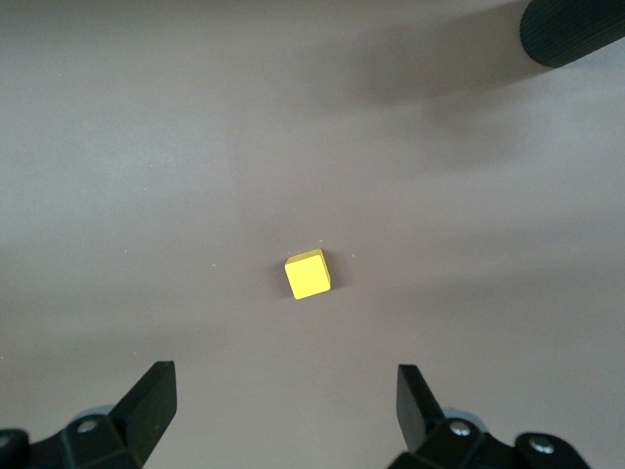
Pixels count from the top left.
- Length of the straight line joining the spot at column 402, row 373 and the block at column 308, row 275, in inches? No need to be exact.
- 14 inches
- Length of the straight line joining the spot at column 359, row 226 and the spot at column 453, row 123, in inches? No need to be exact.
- 7 inches
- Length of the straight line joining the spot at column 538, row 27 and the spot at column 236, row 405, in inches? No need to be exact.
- 25 inches
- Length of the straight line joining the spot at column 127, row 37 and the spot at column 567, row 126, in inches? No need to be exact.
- 24 inches
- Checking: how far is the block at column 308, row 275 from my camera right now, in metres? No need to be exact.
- 0.49 metres
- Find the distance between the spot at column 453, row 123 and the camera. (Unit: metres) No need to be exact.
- 0.50 metres
